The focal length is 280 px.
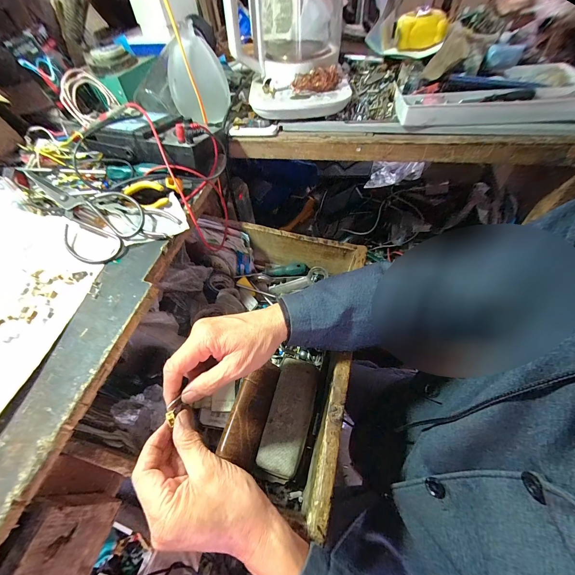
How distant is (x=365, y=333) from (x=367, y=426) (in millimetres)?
359

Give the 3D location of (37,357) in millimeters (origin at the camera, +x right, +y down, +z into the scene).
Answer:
(-252, 71, 266)

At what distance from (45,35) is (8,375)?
0.522m

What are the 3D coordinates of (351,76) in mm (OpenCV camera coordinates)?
(112, -375, 526)

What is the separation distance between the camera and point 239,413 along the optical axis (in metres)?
0.374

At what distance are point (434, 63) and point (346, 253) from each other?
1.036 feet

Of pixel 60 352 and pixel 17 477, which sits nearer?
pixel 17 477

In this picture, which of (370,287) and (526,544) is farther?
(370,287)

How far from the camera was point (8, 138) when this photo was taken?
0.417m

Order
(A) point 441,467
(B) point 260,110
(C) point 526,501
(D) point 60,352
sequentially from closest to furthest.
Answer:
(C) point 526,501 → (D) point 60,352 → (A) point 441,467 → (B) point 260,110

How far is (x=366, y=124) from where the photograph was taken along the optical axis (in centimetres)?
46.0

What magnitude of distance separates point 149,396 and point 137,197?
0.932 feet

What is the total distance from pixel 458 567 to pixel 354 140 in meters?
0.553

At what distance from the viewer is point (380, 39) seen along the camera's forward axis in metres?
0.480

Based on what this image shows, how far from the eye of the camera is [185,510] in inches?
8.16

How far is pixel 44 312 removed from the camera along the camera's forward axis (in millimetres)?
294

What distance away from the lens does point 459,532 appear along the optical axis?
290 millimetres

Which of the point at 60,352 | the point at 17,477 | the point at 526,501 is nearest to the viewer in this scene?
the point at 17,477

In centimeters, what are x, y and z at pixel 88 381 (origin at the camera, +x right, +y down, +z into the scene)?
(-18.9, 9.0, 25.2)

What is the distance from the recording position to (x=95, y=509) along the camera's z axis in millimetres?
308

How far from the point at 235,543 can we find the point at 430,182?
0.784 meters

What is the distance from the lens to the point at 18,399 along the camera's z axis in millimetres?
243

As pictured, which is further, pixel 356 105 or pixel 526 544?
pixel 356 105
